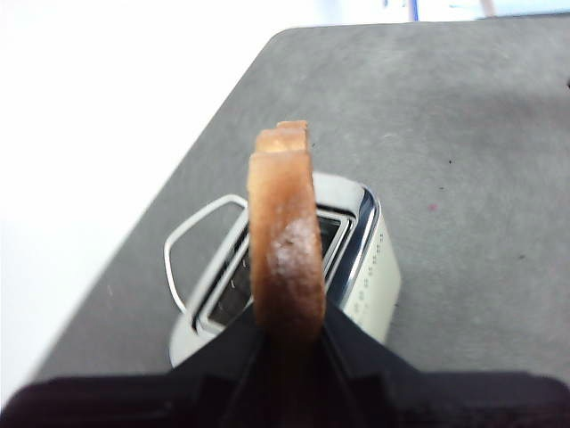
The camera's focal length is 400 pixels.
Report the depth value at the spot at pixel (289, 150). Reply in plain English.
Measured from the camera, the spot at pixel (289, 150) is 4.0in away.
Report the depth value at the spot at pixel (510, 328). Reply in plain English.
Measured from the camera, the spot at pixel (510, 328) is 18.1in away.
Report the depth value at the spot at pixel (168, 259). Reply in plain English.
Measured from the camera, the spot at pixel (168, 259) is 27.6in away.
